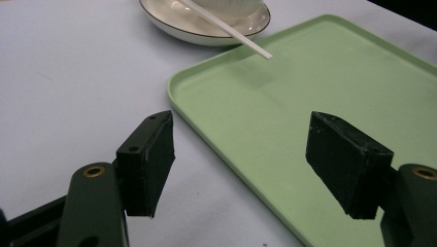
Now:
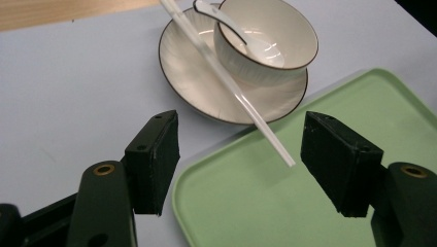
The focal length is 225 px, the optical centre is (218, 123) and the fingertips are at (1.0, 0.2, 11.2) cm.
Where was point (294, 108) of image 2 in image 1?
[263, 26]
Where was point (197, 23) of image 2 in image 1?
out of view
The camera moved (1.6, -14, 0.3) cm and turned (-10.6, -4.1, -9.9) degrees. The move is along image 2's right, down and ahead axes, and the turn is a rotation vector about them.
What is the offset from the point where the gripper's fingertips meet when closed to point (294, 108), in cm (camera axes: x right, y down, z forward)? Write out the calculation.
Same point in image 1: (263, 26)
Lens distortion: small
Corrected for the turn = (263, 26) rotated by (10.6, 4.1, 9.9) degrees = (308, -19)
Disparity in y = -19 − 108 = -127 px
Pixels from centre = -19 − 123 = -142 px
Depth = (focal length × move down − pixels from centre × move ahead) / disparity = (225 × (-14) − (-142) × 0.3) / (-127) = (-3150 − (-42.6)) / (-127) = -3107.4 / (-127) = 24.5 cm
Right of the camera = (x − centre x) × depth / focal length = (294 − 218) × 24.5 / 225 = 8.3 cm
Down from the camera = (y − centre y) × depth / focal length = (108 − 123) × 24.5 / 225 = -1.6 cm
Offset = (right, down, depth) − fingertips = (8.3, -1.6, 24.5) − (1.0, 0.2, 11.2) = (7.3, -1.8, 13.3) cm
If I closed now, would that point be between the fingertips? no
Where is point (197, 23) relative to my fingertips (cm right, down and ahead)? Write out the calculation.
Same point in image 1: out of view, so can't triangulate
Estimated depth ≈ 29.1 cm
Right of the camera ≈ -2.8 cm
Down from the camera ≈ -13.1 cm
Offset = (right, down, depth) − fingertips = (-2.8, -13.1, 29.1) − (1.0, 0.2, 11.2) = (-3.8, -13.3, 17.9) cm
If I closed now, would that point be between the fingertips? no
